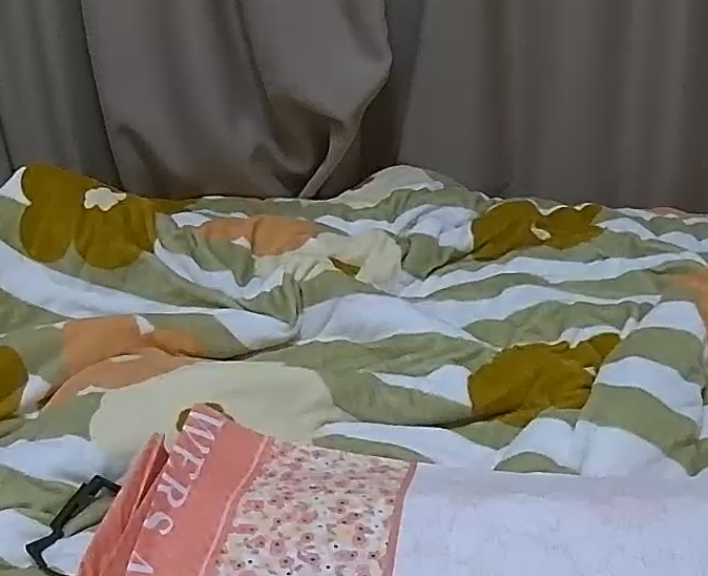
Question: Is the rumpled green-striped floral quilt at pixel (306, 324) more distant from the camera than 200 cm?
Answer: No

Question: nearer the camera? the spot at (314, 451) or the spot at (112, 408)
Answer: spot at (314, 451)

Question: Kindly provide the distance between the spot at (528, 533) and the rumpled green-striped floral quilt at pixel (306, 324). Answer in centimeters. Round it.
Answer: 66

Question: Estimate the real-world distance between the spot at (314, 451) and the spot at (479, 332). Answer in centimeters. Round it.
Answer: 51

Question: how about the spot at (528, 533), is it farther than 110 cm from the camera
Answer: No

